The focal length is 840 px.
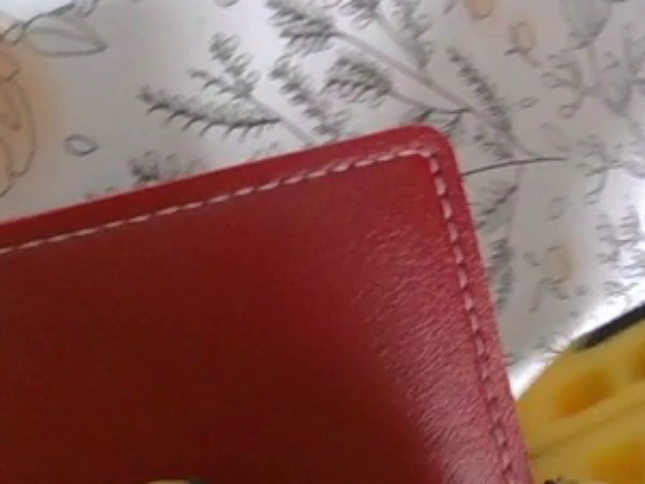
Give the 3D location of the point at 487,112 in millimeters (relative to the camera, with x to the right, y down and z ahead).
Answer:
(37, -29, 185)

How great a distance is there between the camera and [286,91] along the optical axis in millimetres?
149

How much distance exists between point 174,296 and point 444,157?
0.037 meters

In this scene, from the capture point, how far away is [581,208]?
8.12 inches

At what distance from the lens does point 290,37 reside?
15.0 centimetres

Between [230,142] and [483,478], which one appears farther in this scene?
[230,142]

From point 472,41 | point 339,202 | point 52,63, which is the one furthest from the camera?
point 472,41

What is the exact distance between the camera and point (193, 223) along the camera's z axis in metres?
0.099

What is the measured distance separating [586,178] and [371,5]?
79 millimetres

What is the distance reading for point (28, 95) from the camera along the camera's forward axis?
4.72 inches

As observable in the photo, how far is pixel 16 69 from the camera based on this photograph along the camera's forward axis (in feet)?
0.390

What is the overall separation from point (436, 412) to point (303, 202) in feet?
0.102

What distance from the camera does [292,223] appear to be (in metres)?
0.100

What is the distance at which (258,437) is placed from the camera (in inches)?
3.97

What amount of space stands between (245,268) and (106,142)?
0.040 m

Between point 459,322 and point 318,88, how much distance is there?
6.6 cm

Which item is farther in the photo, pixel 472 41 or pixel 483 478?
pixel 472 41

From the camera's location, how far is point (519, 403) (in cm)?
13.8

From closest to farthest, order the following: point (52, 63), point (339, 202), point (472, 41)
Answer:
point (339, 202) → point (52, 63) → point (472, 41)

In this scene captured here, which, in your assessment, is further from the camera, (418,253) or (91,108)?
(91,108)

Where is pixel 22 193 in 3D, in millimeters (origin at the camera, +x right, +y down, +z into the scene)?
(-42, -7, 119)

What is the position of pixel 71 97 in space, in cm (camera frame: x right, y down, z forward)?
(-3.7, -2.1, 12.4)

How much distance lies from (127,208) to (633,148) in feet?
0.551
